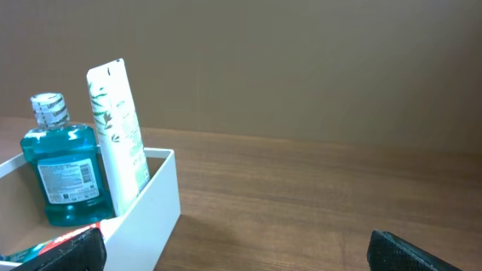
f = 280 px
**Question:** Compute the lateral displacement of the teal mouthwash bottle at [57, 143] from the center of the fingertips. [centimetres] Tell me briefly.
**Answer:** Probably 21.5 cm left.

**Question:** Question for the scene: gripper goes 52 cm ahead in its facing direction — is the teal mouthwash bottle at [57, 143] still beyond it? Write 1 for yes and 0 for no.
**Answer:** 0

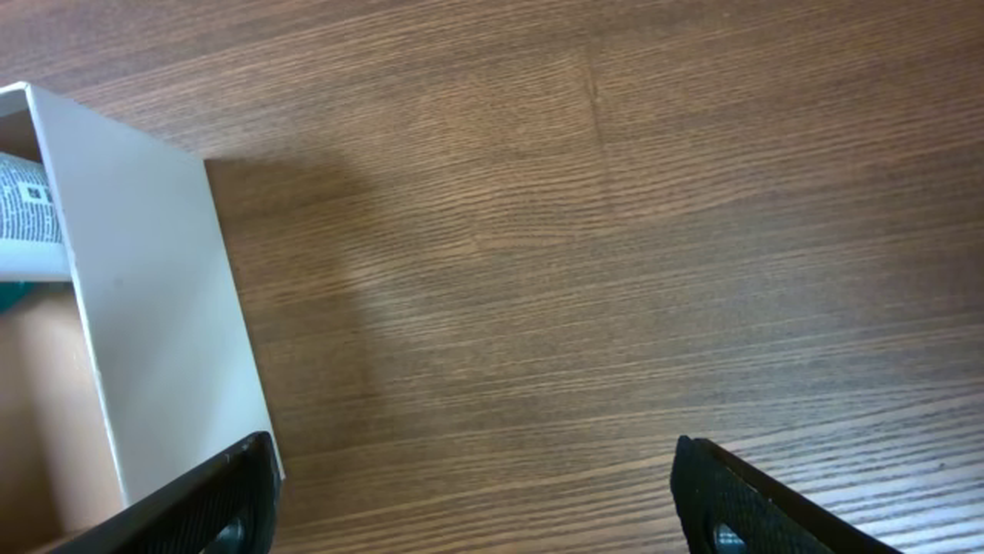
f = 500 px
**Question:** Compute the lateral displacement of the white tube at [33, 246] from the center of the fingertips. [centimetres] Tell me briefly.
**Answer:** Probably 18.1 cm left.

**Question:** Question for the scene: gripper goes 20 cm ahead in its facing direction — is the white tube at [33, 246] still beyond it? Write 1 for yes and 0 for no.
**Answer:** 0

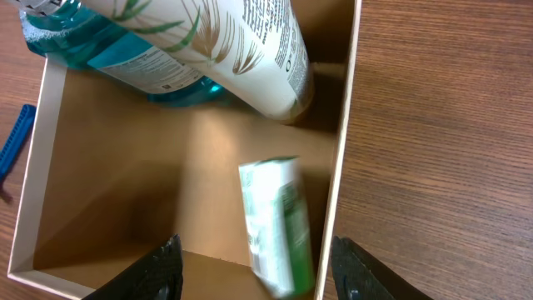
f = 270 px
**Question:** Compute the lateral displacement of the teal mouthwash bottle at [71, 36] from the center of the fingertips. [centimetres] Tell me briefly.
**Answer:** Probably 9.0 cm left.

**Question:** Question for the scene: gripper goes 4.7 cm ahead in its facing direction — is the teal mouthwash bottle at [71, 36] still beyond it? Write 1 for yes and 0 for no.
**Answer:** 1

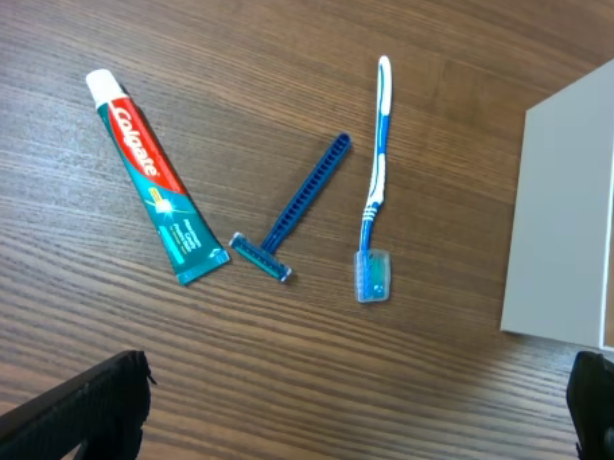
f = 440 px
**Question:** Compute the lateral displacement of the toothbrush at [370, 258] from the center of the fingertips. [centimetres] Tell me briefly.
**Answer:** Probably 0.7 cm right.

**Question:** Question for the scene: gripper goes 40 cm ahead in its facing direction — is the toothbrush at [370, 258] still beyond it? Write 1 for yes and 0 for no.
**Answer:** 0

